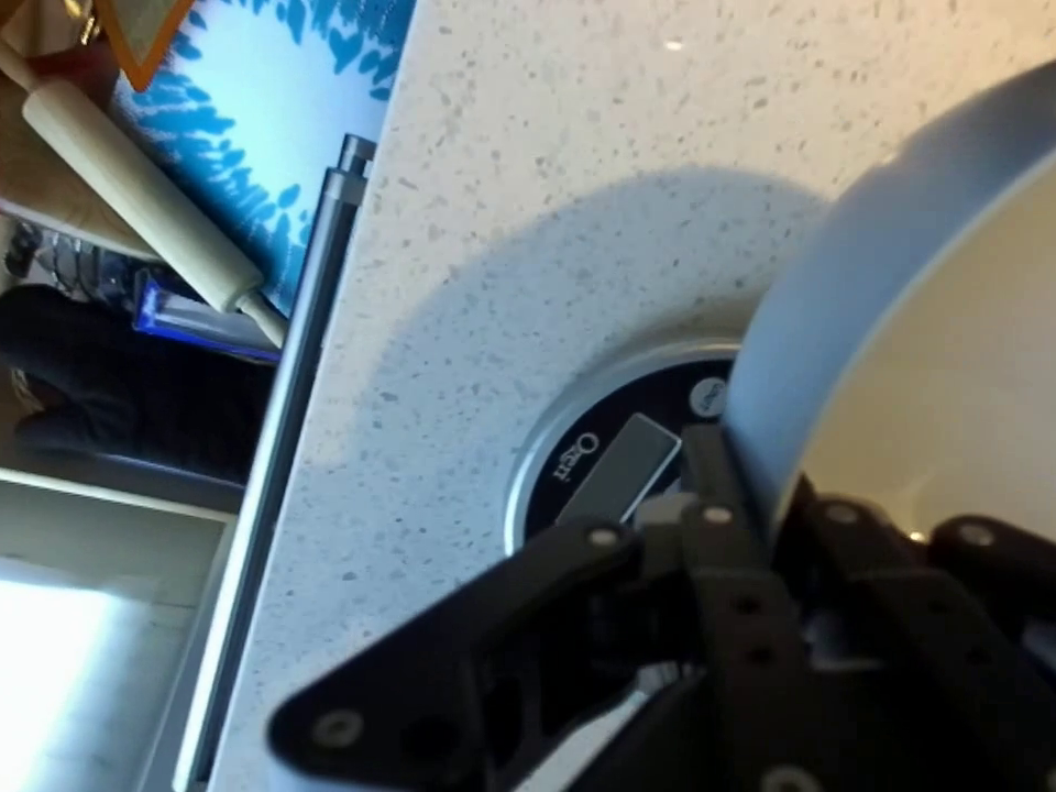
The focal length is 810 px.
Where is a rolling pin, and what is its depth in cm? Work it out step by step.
Location: (136, 198)
Edge pixels: (108, 205), (151, 161)
Size in pixels = √((151 - 108)² + (205 - 161)²) = 62 px
Physical size ≈ 6.0 cm
Distance from the camera = focal length · physical size / size in pixels = 810 · 6.0 / 62 = 78.4 cm
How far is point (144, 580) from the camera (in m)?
0.934
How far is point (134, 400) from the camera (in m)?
0.856
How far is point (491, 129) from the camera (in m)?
0.260
